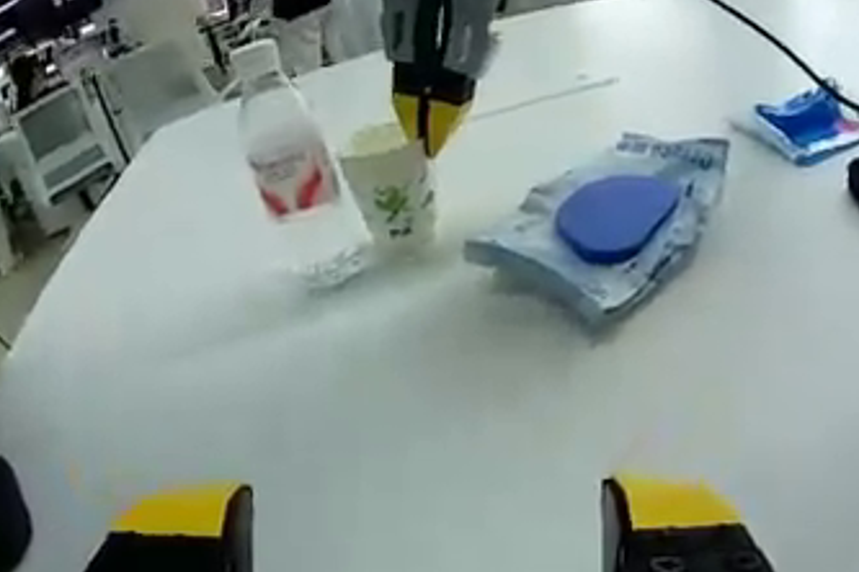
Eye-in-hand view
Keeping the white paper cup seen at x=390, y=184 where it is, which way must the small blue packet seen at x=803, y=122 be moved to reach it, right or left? left
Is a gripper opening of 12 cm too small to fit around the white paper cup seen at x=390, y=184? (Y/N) N
